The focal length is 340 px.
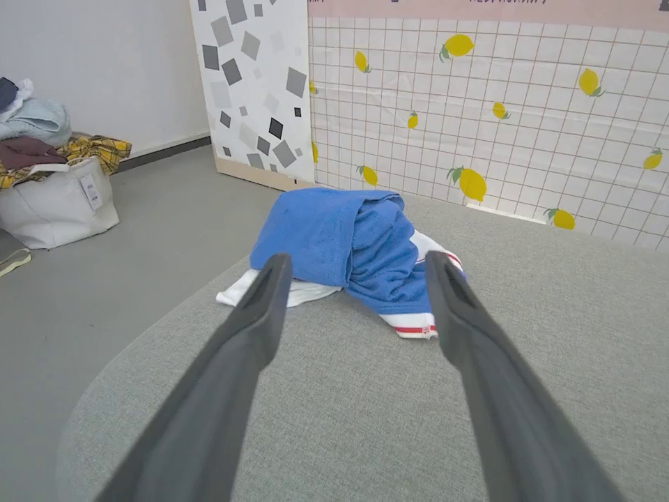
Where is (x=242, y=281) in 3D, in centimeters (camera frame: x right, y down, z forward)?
(-9.9, 3.2, 37.2)

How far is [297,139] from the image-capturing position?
1.233m

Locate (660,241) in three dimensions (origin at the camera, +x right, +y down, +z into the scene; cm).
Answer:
(80.7, -2.2, 78.6)

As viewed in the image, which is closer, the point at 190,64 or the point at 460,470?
the point at 460,470

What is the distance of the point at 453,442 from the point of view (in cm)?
22.5

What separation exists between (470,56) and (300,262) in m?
0.809

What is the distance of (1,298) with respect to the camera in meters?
0.912

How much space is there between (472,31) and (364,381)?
88.6cm

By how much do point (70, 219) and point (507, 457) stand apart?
1.336m

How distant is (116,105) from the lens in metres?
1.475

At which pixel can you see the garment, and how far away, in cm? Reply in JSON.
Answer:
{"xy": [353, 252], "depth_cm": 31.1}

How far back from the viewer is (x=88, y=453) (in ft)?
0.855

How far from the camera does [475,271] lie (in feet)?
1.202

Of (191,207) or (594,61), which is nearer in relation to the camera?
(594,61)

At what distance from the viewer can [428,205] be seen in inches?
20.77

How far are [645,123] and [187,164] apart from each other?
5.773 ft

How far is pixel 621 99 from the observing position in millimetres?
702

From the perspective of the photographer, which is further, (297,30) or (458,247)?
(297,30)
